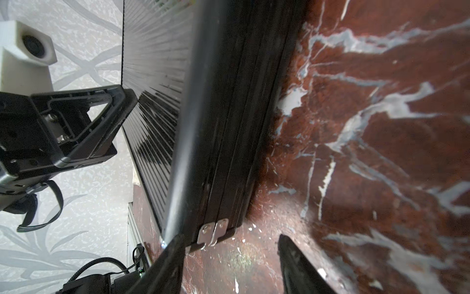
Prompt: gripper to the black case at pixel (x=206, y=53) move?? left right up down fwd back
Measure in m. Number only. Use signs: + is right and down and forward.
Response: -0.011, -0.090, 0.023

